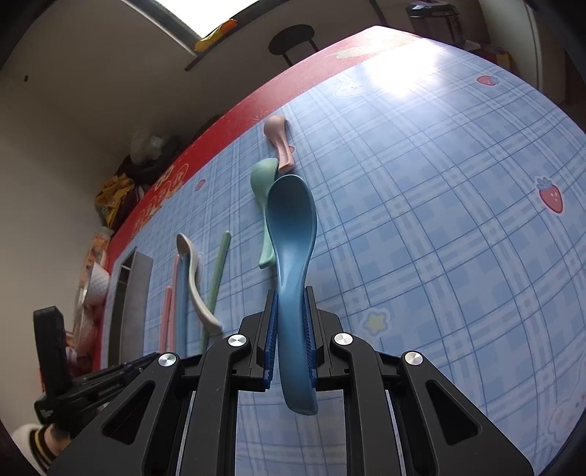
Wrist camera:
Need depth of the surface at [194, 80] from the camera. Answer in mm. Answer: roughly 886 millimetres
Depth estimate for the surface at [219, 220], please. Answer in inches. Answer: roughly 10.5 inches
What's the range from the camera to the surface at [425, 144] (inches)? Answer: roughly 5.8 inches
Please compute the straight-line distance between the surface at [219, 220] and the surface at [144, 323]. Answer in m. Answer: roughly 0.211 metres
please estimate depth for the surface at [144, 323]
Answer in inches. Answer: roughly 11.3 inches
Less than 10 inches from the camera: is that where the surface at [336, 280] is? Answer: yes
